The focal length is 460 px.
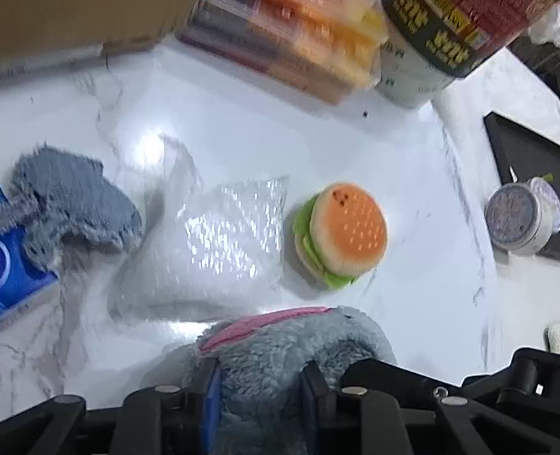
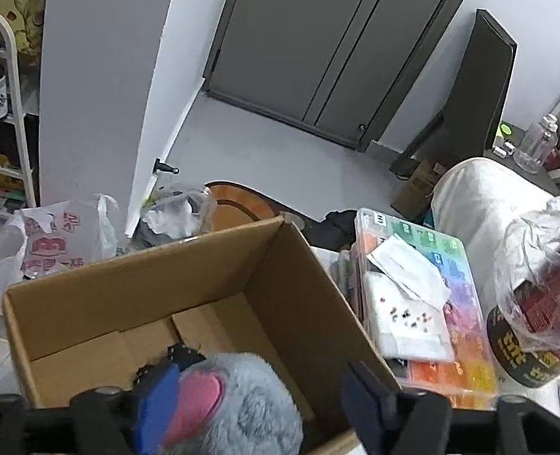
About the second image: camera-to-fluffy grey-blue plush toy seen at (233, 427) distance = 237 mm
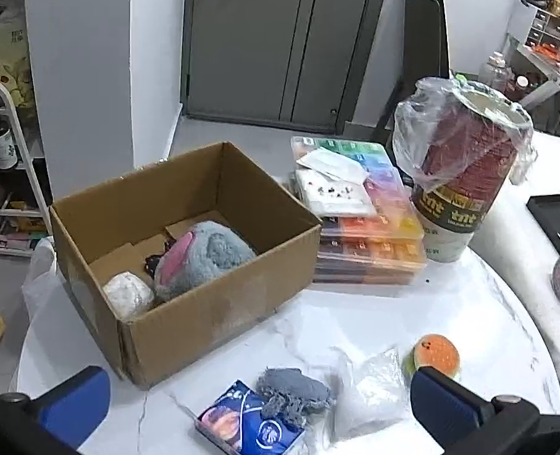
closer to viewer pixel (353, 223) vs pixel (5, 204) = Pixel (353, 223)
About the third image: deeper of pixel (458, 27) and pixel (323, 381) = Pixel (458, 27)
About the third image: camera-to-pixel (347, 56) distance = 1900 mm
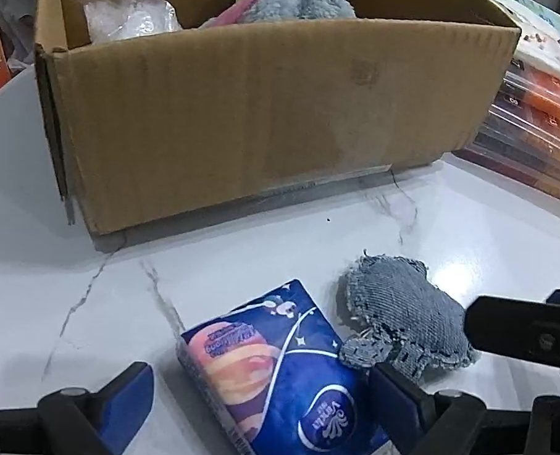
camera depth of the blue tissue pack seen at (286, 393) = 147 mm
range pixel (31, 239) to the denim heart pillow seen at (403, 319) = 165 mm
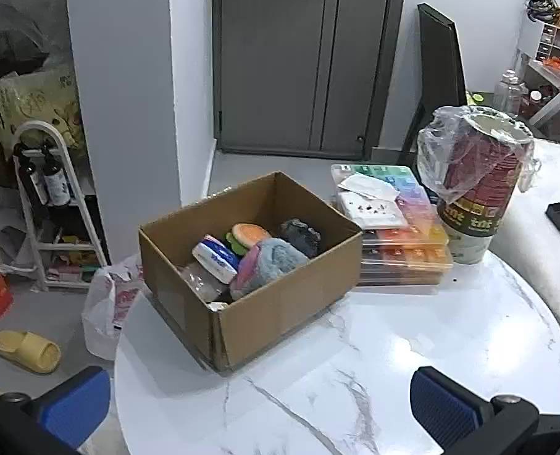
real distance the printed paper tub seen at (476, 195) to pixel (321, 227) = 212 mm
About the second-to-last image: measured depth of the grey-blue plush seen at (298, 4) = 182 mm
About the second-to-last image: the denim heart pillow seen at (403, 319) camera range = 173 mm
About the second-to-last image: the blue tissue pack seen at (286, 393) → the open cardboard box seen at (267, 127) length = 94 mm
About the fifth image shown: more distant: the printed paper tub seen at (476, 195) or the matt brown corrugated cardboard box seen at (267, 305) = The printed paper tub
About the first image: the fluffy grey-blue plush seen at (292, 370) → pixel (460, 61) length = 291 mm
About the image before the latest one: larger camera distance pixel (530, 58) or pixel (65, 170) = Pixel (530, 58)
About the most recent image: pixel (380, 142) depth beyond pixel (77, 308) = 823 mm
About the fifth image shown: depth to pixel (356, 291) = 576 mm
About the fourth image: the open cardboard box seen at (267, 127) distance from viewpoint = 166 mm
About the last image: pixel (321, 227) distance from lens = 561 mm
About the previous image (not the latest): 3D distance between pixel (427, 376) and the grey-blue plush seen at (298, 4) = 169 mm
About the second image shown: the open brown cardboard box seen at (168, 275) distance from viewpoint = 302 mm
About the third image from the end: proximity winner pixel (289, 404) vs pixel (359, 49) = Pixel (289, 404)
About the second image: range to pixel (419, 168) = 1726 mm
